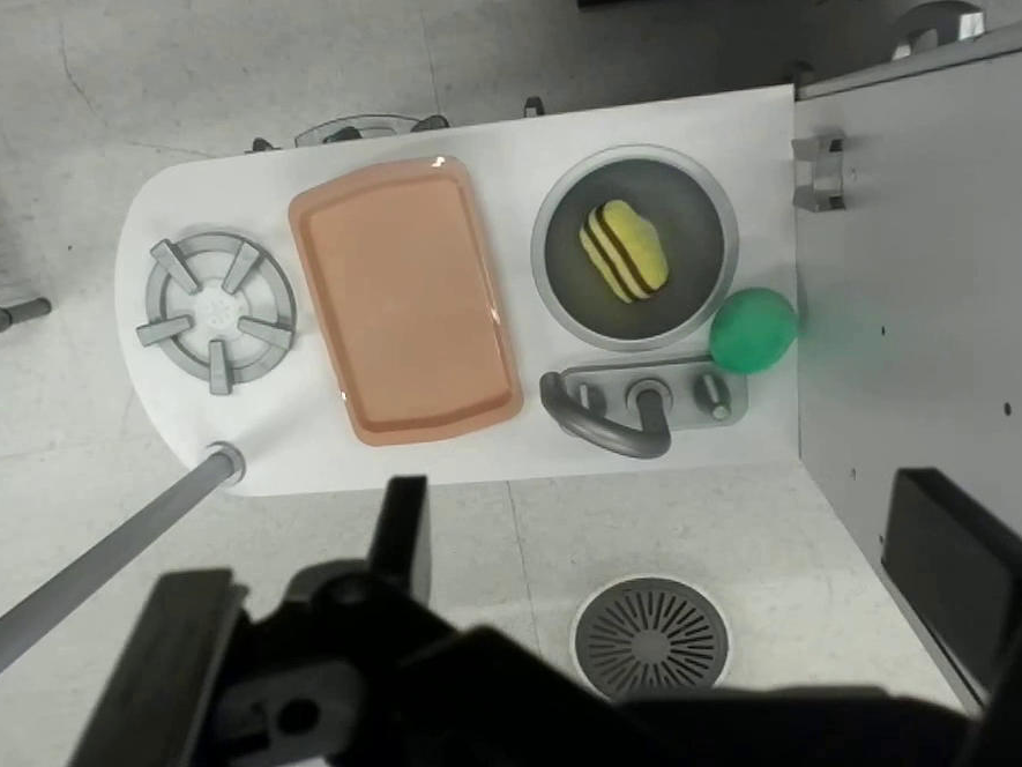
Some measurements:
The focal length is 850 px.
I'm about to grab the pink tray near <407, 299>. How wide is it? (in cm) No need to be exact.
15 cm

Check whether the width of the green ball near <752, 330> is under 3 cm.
nope

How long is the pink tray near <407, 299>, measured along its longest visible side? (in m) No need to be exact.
0.23 m

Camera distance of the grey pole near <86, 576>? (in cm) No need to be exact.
57 cm

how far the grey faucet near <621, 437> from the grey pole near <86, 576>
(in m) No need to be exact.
0.37 m

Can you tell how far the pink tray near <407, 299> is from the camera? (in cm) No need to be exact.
70 cm

